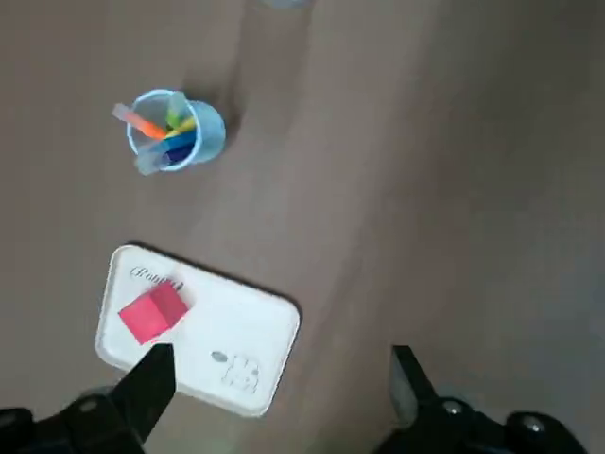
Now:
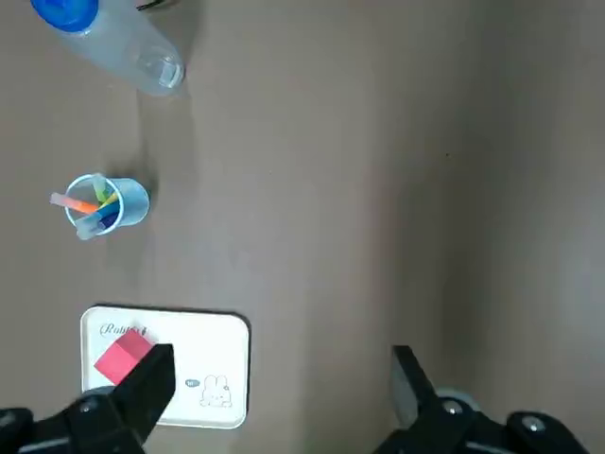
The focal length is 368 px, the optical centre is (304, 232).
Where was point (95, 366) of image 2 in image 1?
[119, 314]
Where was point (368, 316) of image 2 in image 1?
[440, 343]
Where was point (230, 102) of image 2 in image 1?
[360, 40]
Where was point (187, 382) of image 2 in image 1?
[214, 354]
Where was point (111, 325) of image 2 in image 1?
[144, 270]
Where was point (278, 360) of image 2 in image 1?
[322, 361]
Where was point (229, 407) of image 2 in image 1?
[253, 392]
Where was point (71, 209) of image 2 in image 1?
[134, 129]
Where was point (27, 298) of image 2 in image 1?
[57, 213]
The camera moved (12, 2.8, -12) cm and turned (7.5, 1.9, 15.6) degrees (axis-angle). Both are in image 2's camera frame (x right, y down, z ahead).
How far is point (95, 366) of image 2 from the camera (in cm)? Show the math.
Match in image 1: (119, 314)
Lens distortion: small
With the camera's turn undone = (119, 314) rotated by (-7.5, -1.9, -15.6) degrees = (132, 420)
Parallax in y = 420 - 366 = 54 px
Pixels from centre = 420 - 232 = 188 px
Depth = (focal length * move down - pixels from centre * move ahead) / parallax = (368 * 2.8 - 188 * (-12)) / 54 = (1030.4 - (-2256)) / 54 = 3286.4 / 54 = 60.9 cm
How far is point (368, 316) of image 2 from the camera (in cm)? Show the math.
Match in image 1: (440, 343)
Lens distortion: small
With the camera's turn undone = (440, 343) rotated by (-7.5, -1.9, -15.6) degrees = (464, 354)
Parallax in x = 464 - 368 = 96 px
Pixels from centre = 464 - 304 = 160 px
Depth = (focal length * move right - pixels from centre * move ahead) / parallax = (368 * 12 - 160 * (-12)) / 96 = (4416 - (-1920)) / 96 = 6336 / 96 = 66.0 cm
